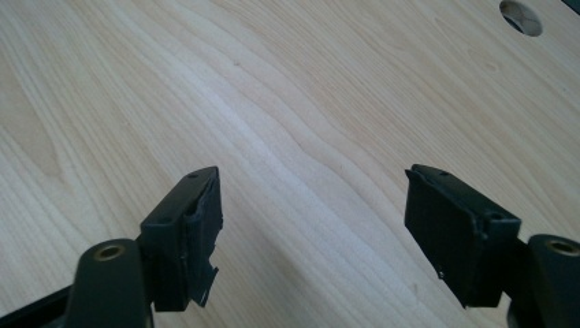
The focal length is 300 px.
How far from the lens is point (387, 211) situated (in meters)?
0.17

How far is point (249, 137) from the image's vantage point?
170 millimetres

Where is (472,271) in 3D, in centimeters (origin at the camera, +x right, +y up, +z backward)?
(4.3, -2.5, -6.9)

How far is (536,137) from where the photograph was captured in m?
0.23

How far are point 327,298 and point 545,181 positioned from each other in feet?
0.61

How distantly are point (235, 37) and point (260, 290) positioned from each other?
0.512 feet

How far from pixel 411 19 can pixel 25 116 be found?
0.900ft

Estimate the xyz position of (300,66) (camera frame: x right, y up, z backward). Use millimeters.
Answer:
(7, 66, -200)

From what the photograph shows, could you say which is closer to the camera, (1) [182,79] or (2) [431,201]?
(2) [431,201]

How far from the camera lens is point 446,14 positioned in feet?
0.88

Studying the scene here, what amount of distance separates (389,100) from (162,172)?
6.05 inches

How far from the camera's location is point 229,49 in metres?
0.19

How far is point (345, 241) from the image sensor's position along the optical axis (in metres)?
0.16

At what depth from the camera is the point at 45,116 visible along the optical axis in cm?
14.7

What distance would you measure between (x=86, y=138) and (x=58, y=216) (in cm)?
4.0

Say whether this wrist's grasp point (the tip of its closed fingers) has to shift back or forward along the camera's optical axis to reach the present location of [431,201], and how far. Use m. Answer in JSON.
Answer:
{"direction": "back", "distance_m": 0.029}

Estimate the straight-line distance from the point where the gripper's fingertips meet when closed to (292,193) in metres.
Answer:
0.05

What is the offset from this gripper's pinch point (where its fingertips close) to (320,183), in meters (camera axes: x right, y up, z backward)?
(0.009, -0.005, -0.057)

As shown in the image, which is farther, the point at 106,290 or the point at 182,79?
the point at 182,79

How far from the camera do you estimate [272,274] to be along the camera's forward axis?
0.473ft

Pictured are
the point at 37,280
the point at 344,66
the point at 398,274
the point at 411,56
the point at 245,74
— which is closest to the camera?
the point at 37,280

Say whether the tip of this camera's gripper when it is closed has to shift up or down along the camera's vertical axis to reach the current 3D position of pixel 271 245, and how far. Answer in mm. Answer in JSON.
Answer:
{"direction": "down", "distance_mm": 34}

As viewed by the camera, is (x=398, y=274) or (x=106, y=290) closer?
(x=106, y=290)

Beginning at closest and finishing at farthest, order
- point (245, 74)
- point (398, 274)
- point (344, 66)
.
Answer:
point (398, 274)
point (245, 74)
point (344, 66)

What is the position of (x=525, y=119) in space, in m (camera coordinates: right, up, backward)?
(0.189, 0.035, -0.235)

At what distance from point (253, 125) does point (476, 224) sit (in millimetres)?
129

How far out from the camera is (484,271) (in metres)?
0.07
